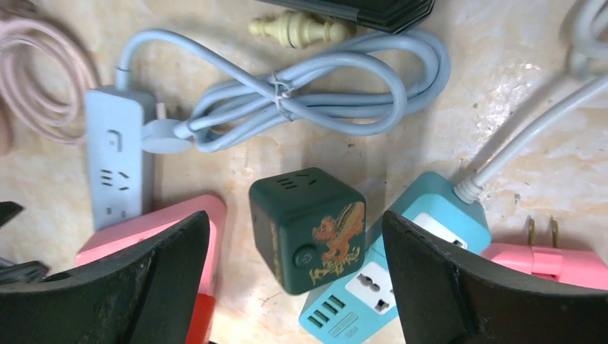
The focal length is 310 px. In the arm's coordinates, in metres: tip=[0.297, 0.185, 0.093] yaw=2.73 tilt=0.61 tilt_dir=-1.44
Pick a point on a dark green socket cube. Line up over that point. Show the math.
Dark green socket cube: at (308, 229)
Spot straight below the gripper: (315, 191)
Error right in the picture ≈ 0.001 m
Error up in the picture ≈ -0.016 m
Picture right, in the arm's axes = (cos(yaw), sin(yaw)) = (cos(2.73), sin(2.73)) = (-0.916, 0.400)
Picture up, in the arm's axes = (-sin(yaw), cos(yaw)) = (-0.400, -0.916)
Move = error right × picture right + error up × picture up = 0.001 × (-0.916, 0.400) + (-0.016) × (-0.400, -0.916) = (0.005, 0.015) m
New position = tip + move = (0.297, 0.185) + (0.005, 0.015) = (0.302, 0.200) m
Distance to move = √(0.005² + 0.015²) = 0.016 m
Lined up before the move (within 0.02 m)? 0.016 < 0.02, so yes
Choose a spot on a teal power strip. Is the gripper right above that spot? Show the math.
Teal power strip: at (373, 287)
Spot straight below the gripper: (315, 191)
Error right in the picture ≈ 0.036 m
Error up in the picture ≈ -0.077 m
Picture right, in the arm's axes = (cos(yaw), sin(yaw)) = (cos(2.73), sin(2.73)) = (-0.916, 0.400)
Picture up, in the arm's axes = (-sin(yaw), cos(yaw)) = (-0.400, -0.916)
Move = error right × picture right + error up × picture up = 0.036 × (-0.916, 0.400) + (-0.077) × (-0.400, -0.916) = (-0.002, 0.085) m
New position = tip + move = (0.297, 0.185) + (-0.002, 0.085) = (0.295, 0.270) m
Distance to move = √((-0.002)² + 0.085²) = 0.085 m
Lined up (within 0.02 m)? 0.085 ≥ 0.02, so no
